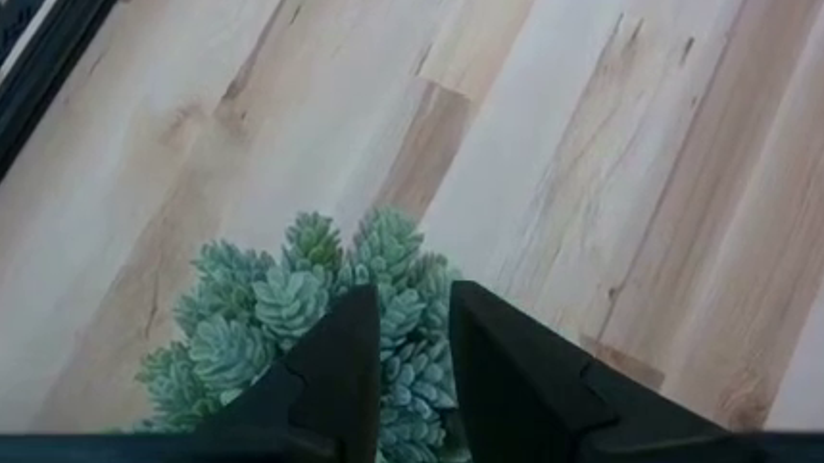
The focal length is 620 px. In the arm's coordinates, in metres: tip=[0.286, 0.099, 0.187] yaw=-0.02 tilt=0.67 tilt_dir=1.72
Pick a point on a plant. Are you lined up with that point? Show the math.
Plant: pixel (258, 300)
Going straight down, the gripper lands at: (426, 349)
Gap right in the image ≈ -0.048 m
Gap up in the image ≈ 0.014 m
Image right, in the arm's axes = (cos(yaw), sin(yaw)) = (cos(-0.02), sin(-0.02)) = (1.000, -0.020)
Image up, in the arm's axes = (-sin(yaw), cos(yaw)) = (0.020, 1.000)
Move = gap right × image right + gap up × image up = -0.048 × (1.000, -0.020) + 0.014 × (0.020, 1.000) = (-0.048, 0.015) m
New position = tip + move = (0.286, 0.099) + (-0.048, 0.015) = (0.238, 0.114) m
Distance to move = √((-0.048)² + 0.015²) = 0.050 m
Lined up (within 0.02 m)? 0.050 ≥ 0.02, so no
